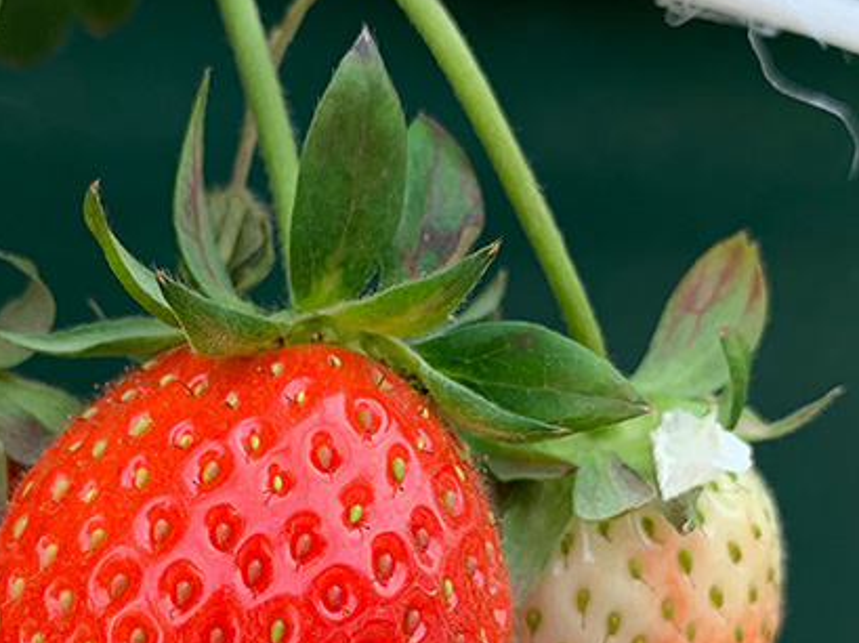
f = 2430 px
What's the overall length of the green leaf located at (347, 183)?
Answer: 0.018 m
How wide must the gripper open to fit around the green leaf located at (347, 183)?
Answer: 0.007 m
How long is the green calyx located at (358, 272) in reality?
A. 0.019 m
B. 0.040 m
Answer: B
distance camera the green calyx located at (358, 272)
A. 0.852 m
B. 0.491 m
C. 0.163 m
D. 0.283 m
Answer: C
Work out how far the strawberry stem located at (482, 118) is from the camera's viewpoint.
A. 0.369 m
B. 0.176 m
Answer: B
